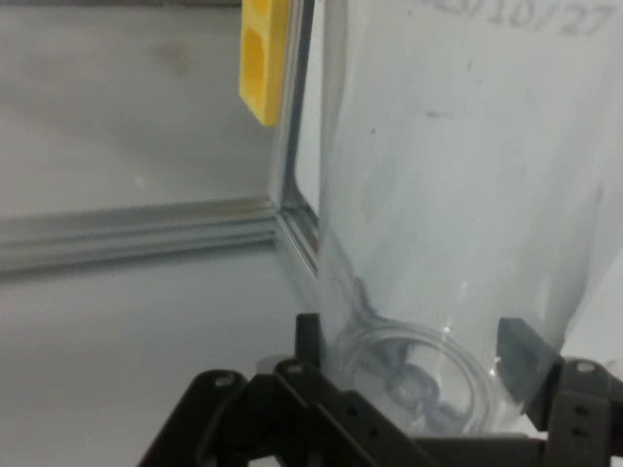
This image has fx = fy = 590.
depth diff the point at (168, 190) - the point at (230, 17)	-89 cm
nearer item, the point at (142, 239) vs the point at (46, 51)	The point at (142, 239)
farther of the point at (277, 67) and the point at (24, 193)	The point at (24, 193)
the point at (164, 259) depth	90 cm
